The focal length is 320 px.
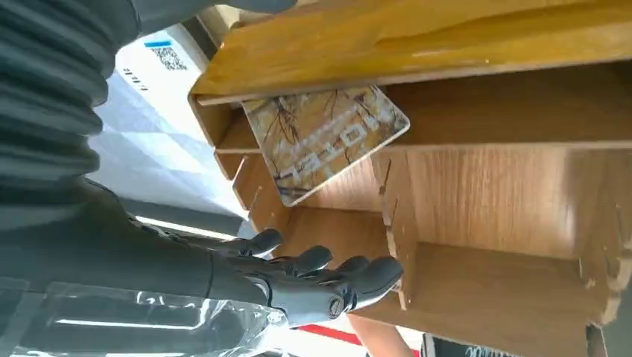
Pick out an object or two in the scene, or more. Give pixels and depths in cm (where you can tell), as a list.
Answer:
- beige patterned hotel key card (324, 142): 12.4 cm
- printed code (171, 59)

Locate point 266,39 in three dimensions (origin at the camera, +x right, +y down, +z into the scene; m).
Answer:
(-0.027, -0.076, 0.173)

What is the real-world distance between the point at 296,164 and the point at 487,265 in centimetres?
16.2

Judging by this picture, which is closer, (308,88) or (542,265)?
(308,88)

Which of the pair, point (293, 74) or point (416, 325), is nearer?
point (293, 74)

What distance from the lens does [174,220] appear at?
3.85 m

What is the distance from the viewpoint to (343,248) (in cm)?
24.4

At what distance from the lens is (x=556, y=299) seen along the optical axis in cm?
18.6

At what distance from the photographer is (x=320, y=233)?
257 mm

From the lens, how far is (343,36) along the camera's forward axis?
145mm

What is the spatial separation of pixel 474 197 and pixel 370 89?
0.11m

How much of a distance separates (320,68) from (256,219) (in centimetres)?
12.0

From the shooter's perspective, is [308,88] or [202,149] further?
[202,149]

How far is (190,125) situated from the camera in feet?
0.95

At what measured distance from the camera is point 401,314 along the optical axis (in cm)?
21.6

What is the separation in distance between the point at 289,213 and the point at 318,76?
14.6 centimetres

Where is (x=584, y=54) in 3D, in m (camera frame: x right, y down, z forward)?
(0.084, -0.039, 0.099)

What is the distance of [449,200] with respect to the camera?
0.20 metres
